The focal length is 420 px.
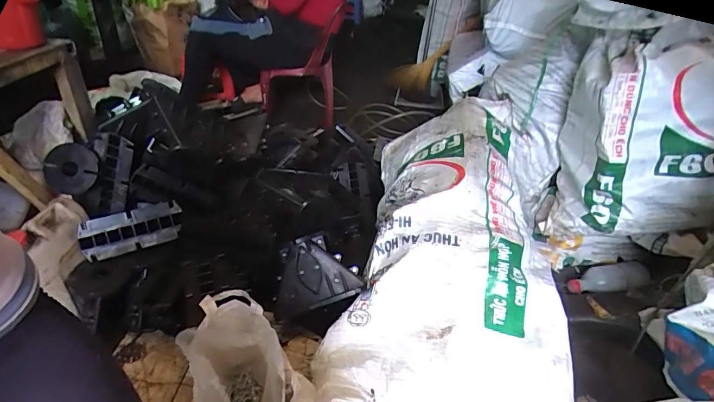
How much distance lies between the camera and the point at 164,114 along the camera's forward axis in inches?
40.21

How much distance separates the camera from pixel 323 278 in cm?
92.8

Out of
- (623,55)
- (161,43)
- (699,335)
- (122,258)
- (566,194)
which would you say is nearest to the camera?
(699,335)

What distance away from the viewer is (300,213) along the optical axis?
1.003 m

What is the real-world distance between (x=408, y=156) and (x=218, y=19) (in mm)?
1307

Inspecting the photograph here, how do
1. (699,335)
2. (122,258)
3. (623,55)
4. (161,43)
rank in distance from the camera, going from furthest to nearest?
1. (161,43)
2. (623,55)
3. (122,258)
4. (699,335)

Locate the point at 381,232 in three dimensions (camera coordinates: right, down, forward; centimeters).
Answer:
(5.4, 7.1, 93.2)

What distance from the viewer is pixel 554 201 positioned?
117.2 centimetres

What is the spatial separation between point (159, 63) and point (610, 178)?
2.484m

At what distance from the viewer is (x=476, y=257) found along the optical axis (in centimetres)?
85.3

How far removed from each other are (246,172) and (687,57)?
106.9cm

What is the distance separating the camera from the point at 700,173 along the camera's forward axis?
0.976 meters

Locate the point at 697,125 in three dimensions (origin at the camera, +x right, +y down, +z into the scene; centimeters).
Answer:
(78.1, -17.2, 95.8)

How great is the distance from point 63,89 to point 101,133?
0.543 feet

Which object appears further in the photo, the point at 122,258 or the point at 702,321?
the point at 122,258

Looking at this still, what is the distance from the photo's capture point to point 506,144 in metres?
1.127

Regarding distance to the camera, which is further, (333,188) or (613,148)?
(333,188)

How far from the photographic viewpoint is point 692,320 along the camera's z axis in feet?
2.410

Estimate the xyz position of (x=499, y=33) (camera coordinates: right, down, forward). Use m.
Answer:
(0.608, -0.713, 1.785)

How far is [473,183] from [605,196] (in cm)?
36.9

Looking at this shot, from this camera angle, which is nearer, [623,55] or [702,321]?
[702,321]

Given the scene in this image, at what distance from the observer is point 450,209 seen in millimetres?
895

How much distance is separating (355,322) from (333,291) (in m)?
0.107
